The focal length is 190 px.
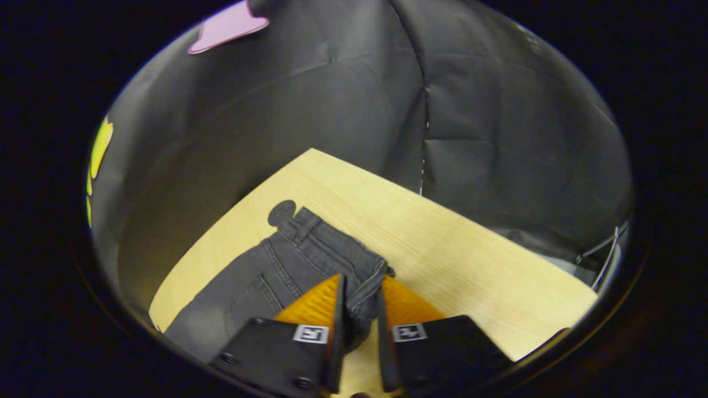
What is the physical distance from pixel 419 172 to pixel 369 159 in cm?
34.7

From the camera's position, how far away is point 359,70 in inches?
14.23

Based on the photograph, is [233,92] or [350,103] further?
[350,103]

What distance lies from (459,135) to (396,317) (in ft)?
2.398

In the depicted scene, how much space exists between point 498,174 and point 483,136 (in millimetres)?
208

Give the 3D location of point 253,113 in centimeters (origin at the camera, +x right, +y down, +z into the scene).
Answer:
(-20.2, -19.6, 29.1)

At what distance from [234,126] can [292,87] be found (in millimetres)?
152

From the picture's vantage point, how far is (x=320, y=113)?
38.0cm

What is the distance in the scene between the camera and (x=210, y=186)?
0.999 feet

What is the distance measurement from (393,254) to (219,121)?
38.8 centimetres

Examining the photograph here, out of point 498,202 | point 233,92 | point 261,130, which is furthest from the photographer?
point 498,202

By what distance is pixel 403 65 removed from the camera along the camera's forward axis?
418mm

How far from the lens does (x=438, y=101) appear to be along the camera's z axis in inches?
20.64

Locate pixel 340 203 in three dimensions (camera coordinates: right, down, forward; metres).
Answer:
(-0.018, 0.007, 0.238)

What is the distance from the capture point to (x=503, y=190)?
0.629 meters

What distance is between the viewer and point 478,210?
2.626 feet

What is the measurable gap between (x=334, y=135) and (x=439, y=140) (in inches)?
18.09

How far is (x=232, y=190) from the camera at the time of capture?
1.127ft

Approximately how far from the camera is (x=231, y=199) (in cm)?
34.9

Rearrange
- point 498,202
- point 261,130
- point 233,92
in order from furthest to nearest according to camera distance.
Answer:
point 498,202
point 261,130
point 233,92

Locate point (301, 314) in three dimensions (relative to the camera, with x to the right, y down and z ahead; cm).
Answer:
(-2.7, 6.7, 7.4)

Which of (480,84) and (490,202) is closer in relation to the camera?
(480,84)
